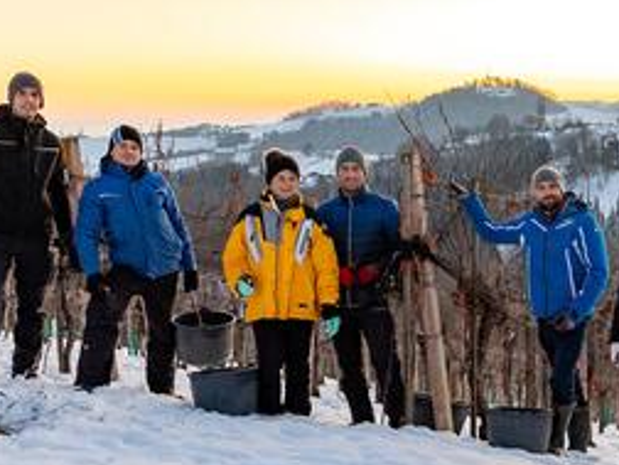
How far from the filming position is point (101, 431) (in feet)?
17.0

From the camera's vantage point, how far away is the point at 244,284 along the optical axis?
5.62 m

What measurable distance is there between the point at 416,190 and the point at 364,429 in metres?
1.50

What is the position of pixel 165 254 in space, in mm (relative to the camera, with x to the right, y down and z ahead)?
(-847, 131, 5923)

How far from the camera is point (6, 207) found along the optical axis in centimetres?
591

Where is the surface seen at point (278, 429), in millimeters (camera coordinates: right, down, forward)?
(-160, 1101, 5458)

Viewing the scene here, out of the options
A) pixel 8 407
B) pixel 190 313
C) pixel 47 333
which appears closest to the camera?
pixel 8 407

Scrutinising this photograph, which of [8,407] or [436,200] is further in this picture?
[436,200]

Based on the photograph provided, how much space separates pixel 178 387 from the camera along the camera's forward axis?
837 centimetres

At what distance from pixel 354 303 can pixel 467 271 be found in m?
1.83

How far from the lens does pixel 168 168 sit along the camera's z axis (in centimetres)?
953

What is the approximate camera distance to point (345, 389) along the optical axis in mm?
5934

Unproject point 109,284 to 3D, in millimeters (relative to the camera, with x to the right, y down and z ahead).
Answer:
(-1171, 304, 5904)

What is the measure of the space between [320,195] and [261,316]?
179 inches

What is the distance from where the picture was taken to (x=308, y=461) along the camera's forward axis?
4865 millimetres

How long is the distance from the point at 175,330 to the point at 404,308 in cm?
161

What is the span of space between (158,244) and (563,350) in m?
2.53

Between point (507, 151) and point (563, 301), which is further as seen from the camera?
point (507, 151)

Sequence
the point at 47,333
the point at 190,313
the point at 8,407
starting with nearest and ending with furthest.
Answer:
the point at 8,407
the point at 190,313
the point at 47,333

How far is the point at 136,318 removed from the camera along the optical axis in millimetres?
13533

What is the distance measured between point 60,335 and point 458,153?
141 inches

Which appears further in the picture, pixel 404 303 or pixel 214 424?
pixel 404 303

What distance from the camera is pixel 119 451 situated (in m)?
4.87
